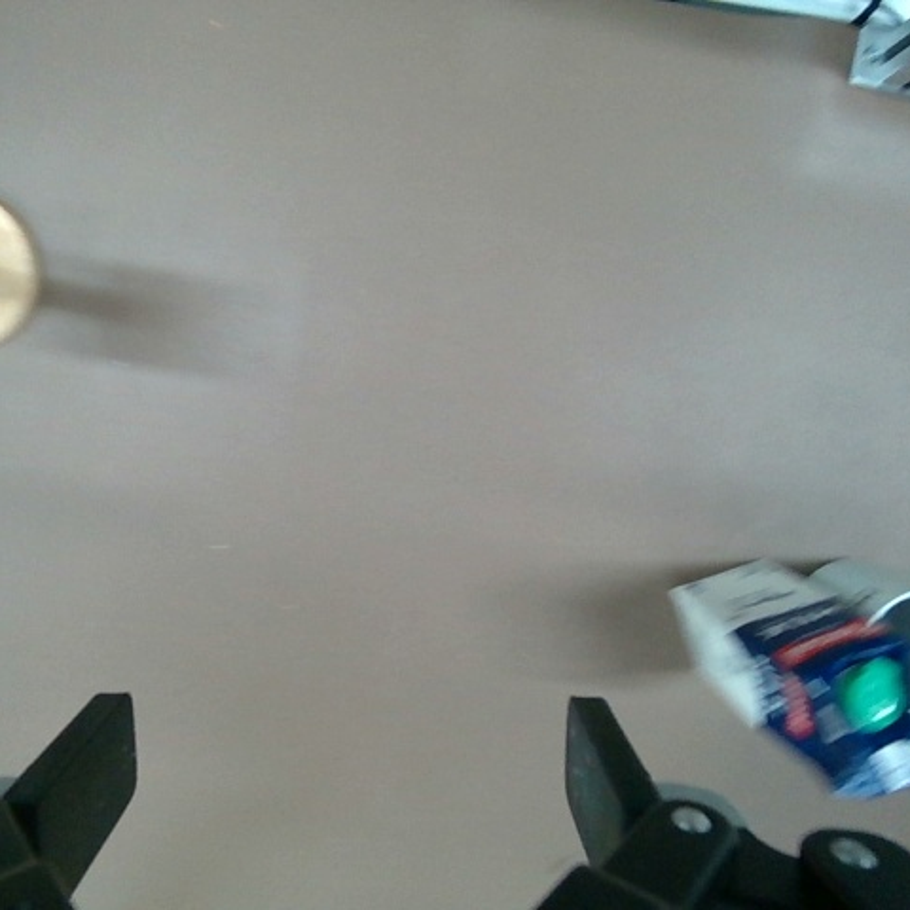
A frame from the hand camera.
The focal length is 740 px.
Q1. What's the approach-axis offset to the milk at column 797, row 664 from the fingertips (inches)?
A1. Around 9.4 in to go.

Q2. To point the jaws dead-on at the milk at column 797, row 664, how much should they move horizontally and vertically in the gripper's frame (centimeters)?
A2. It's 23.3 cm right and 7.1 cm down.

